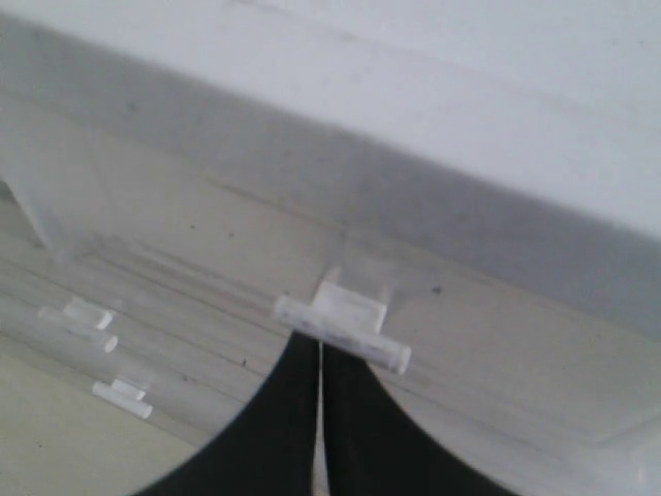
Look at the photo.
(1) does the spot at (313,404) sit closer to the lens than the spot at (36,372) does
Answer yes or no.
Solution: yes
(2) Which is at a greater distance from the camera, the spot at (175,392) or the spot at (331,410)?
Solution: the spot at (175,392)
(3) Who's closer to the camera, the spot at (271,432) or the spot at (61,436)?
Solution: the spot at (271,432)
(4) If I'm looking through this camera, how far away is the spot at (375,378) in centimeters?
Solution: 9.2 cm
